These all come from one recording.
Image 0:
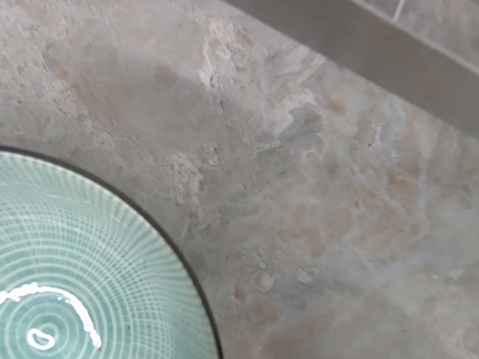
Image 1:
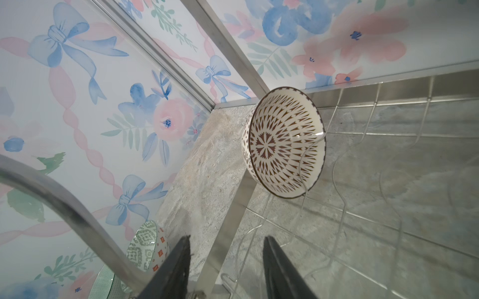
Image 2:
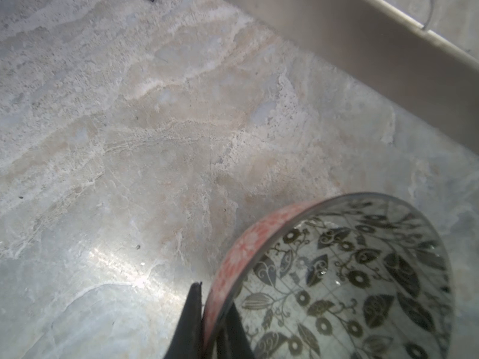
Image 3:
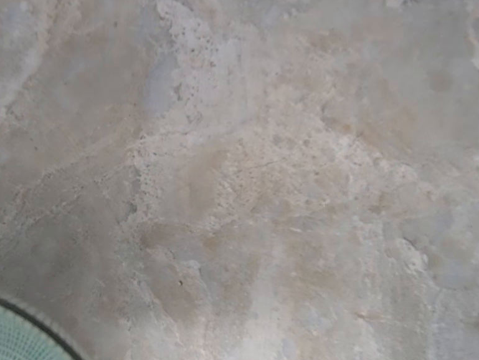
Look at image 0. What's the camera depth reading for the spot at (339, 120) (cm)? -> 15.4 cm.
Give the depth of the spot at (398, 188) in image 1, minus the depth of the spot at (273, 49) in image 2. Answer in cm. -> 3.0 cm.
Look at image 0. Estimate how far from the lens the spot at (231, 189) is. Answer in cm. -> 14.8 cm.
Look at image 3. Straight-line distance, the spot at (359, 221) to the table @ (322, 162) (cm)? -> 2.4 cm.
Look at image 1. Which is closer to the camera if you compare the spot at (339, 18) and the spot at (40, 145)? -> The spot at (339, 18).
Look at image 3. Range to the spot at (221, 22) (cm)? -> 15.6 cm.
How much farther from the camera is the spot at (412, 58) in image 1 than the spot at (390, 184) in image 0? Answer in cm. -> 6.3 cm.
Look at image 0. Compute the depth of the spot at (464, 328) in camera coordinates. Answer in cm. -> 16.6 cm.
